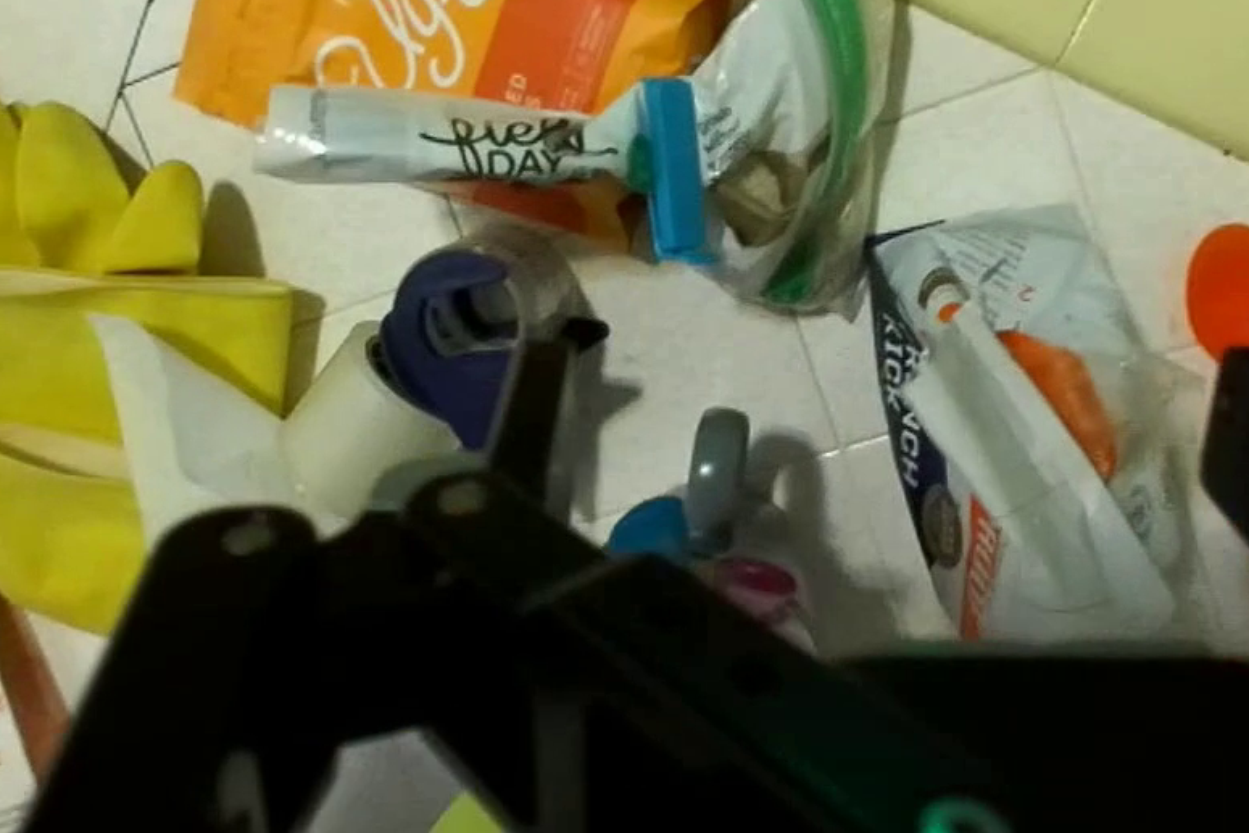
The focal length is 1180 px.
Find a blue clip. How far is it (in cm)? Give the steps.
Pixel: (676, 169)
Opposite edges: (659, 78), (684, 263)
Span in the image = √((684 − 659)² + (263 − 78)²) = 187 px
Actual span ≈ 5.7 cm
Depth = focal length × actual span ÷ span in the image = 1180 × 5.7 ÷ 187 = 36.0 cm
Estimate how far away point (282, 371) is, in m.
0.45
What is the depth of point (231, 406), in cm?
42.1
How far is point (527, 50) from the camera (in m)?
0.38
